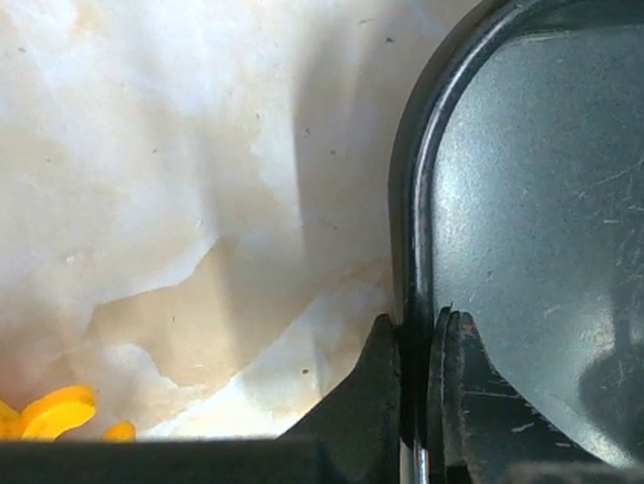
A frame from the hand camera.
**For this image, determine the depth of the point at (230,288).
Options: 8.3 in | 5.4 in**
5.4 in

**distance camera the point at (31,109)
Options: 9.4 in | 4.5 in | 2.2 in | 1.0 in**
4.5 in

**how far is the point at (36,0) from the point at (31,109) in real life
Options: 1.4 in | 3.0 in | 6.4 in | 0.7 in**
0.7 in

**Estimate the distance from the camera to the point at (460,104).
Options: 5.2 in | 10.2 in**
5.2 in

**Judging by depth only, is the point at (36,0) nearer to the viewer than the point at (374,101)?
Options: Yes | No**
Yes

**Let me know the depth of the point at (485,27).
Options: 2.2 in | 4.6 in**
4.6 in

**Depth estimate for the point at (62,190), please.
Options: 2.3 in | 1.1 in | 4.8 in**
4.8 in

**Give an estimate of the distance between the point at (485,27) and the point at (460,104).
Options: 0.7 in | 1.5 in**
0.7 in

